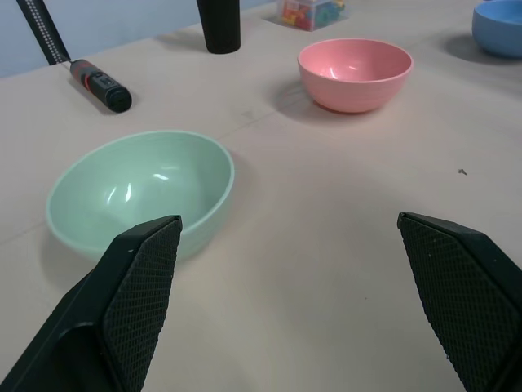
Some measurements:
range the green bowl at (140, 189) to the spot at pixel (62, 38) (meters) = 0.715
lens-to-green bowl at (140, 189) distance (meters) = 0.294
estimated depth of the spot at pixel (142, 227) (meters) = 0.087
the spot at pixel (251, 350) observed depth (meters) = 0.199
